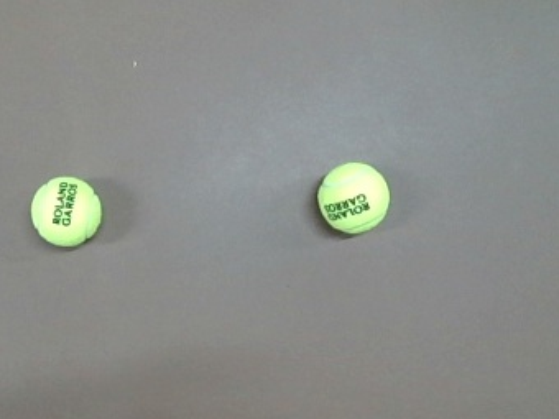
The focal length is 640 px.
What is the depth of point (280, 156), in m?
0.660
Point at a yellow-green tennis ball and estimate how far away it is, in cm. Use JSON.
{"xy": [68, 207], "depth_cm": 60.7}
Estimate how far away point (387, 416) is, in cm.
66.5
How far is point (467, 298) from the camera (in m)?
0.660
